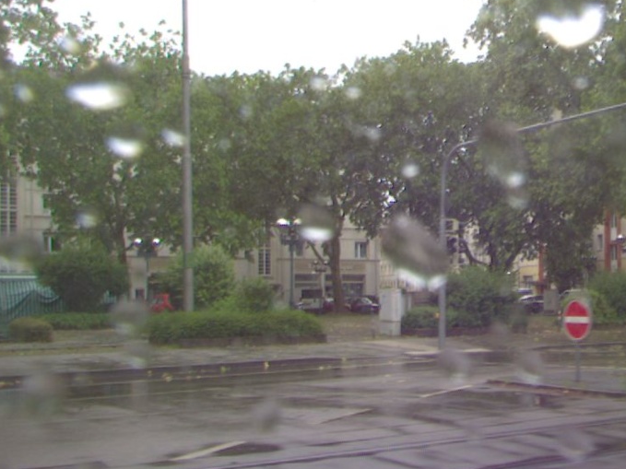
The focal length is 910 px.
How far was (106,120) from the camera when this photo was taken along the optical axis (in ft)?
179

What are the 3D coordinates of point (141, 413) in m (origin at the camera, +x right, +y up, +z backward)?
(-2.22, -2.28, -12.34)

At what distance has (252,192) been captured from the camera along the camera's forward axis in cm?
6140

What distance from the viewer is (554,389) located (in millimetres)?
13162

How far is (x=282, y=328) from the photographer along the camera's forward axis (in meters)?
27.7

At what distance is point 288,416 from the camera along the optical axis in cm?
1141

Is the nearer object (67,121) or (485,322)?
(485,322)

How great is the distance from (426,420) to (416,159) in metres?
47.5

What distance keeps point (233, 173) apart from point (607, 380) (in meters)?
46.1

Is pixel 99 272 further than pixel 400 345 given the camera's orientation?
Yes

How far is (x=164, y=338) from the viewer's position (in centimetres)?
2737

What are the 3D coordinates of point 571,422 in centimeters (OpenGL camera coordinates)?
(294, -206, -994)

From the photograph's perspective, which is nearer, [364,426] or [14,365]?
[364,426]

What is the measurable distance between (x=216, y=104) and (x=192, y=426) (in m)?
44.0

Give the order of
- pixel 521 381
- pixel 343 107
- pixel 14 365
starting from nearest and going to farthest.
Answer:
pixel 521 381, pixel 14 365, pixel 343 107

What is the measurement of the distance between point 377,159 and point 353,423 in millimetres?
58182

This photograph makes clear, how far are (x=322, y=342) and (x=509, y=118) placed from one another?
2903cm

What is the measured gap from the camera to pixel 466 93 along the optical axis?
60867 mm

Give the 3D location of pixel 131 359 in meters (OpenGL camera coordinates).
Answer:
(-4.30, -2.93, -22.71)

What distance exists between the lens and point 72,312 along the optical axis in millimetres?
41397

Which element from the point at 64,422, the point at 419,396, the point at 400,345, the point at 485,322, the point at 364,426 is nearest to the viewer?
the point at 364,426

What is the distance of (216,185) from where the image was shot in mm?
56756

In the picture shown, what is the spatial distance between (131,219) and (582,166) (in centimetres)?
2917
